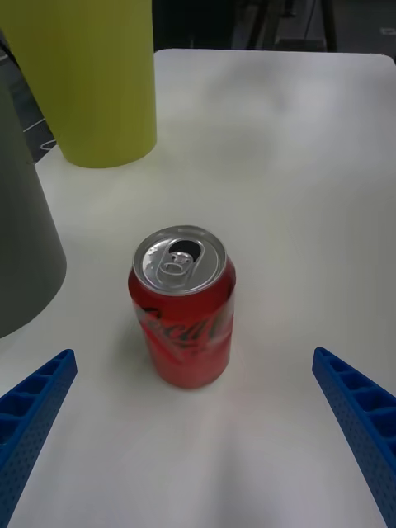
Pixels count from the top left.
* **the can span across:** 2.4 in
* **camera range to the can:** 6.8 in
